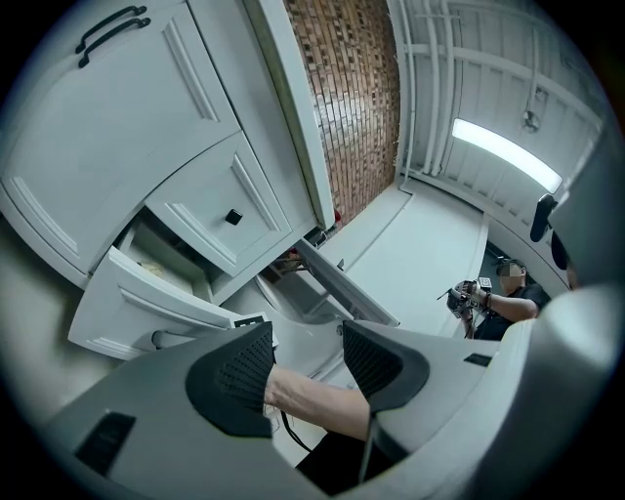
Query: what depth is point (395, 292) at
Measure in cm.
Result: 101
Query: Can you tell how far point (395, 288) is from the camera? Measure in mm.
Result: 1026
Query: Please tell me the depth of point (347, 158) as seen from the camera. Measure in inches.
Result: 40
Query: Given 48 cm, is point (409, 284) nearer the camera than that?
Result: no
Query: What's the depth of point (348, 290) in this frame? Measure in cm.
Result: 63
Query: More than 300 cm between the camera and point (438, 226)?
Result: no
